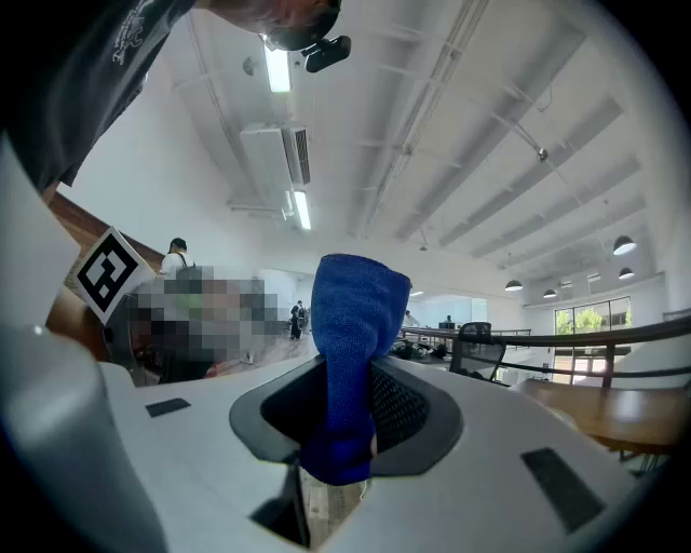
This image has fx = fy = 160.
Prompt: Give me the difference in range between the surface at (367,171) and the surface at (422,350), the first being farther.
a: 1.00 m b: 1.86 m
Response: a

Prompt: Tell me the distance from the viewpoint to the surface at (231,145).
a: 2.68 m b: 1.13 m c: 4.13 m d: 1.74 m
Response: d

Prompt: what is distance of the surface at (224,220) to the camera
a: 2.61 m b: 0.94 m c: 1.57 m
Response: a

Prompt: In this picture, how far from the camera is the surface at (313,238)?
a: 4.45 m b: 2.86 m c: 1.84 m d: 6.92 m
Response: a

